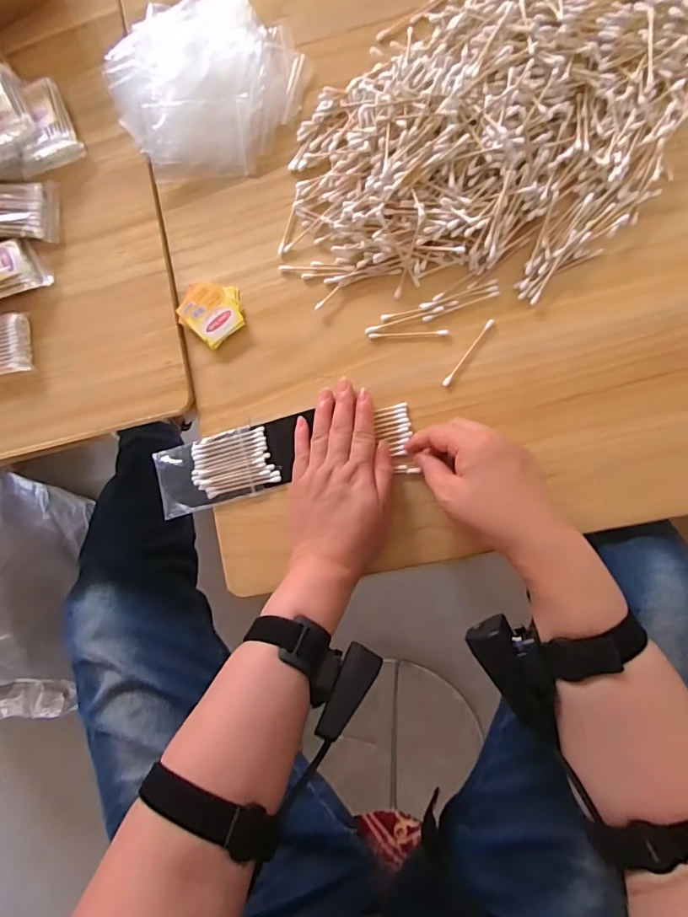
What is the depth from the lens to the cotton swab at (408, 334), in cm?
44.1
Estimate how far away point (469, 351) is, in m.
0.433
